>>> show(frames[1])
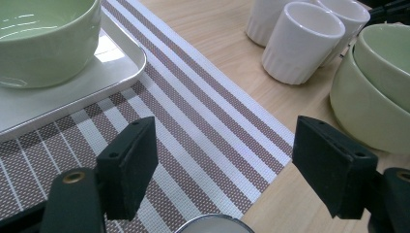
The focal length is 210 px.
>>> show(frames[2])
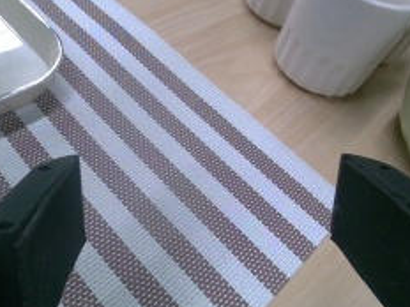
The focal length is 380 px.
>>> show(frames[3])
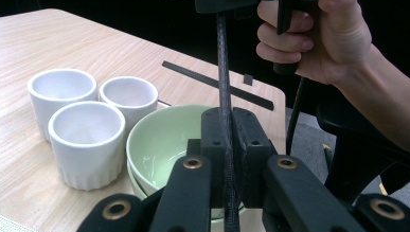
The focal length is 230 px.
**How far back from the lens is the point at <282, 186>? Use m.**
0.06 m

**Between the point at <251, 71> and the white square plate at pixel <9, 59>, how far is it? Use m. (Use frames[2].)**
0.15 m

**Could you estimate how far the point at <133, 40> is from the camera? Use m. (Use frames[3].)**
0.53 m

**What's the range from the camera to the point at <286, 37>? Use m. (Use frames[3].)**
0.21 m

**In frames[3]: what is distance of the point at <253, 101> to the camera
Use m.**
0.45 m

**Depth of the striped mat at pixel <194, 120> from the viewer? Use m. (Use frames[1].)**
0.19 m

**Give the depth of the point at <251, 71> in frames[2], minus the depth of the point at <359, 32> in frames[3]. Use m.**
0.05 m

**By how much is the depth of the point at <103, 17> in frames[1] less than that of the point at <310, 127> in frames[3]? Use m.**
1.46 m

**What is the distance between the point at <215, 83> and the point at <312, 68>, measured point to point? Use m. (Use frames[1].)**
0.11 m

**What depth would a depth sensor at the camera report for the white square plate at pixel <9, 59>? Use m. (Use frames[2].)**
0.20 m

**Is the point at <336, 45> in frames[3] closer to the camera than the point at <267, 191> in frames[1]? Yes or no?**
No

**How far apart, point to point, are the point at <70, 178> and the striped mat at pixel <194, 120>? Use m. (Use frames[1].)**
0.13 m

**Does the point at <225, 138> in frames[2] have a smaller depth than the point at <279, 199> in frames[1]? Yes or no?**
No

